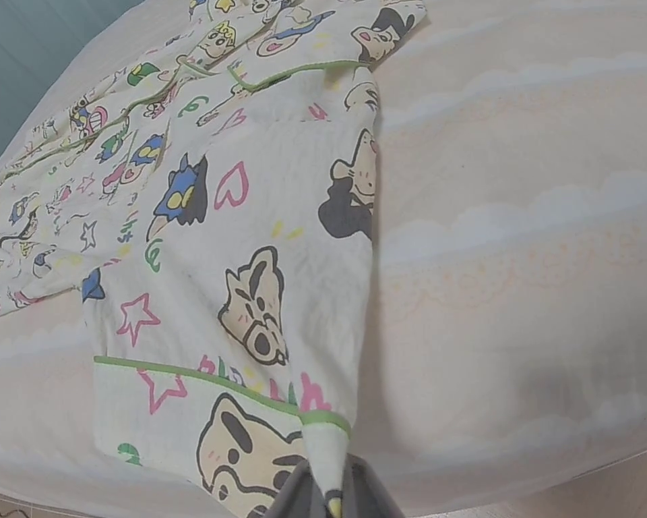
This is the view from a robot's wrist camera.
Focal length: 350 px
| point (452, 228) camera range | 12.0 cm |
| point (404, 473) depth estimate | 10.5 cm |
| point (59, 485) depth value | 16.7 cm |
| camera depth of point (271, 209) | 13.1 cm |
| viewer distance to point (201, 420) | 10.8 cm |
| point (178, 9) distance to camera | 57.9 cm |
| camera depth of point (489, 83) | 15.1 cm |
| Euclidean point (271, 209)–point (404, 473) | 10.6 cm |
